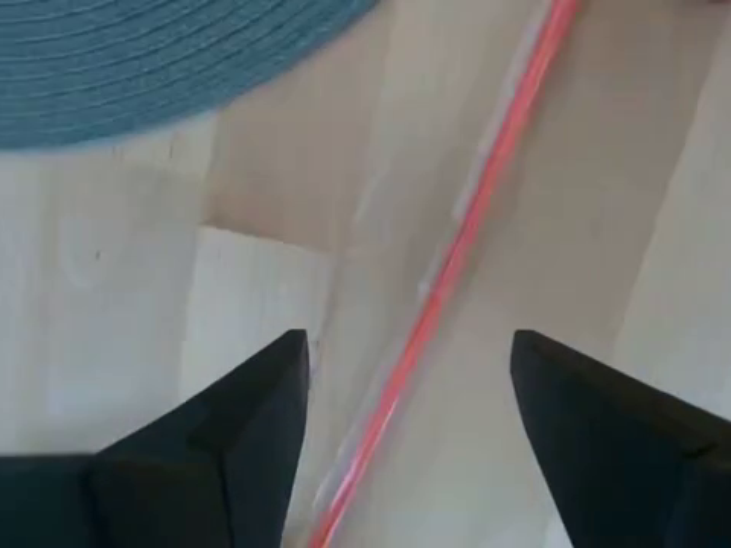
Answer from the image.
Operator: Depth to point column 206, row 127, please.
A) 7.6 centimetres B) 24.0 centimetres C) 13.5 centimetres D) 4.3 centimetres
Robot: C)
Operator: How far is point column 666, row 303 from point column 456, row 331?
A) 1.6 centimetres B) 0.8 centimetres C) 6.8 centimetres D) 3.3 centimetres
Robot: C)
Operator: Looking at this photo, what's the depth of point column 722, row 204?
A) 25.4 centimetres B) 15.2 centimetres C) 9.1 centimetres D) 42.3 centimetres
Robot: B)
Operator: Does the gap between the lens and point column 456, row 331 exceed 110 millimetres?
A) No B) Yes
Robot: B)
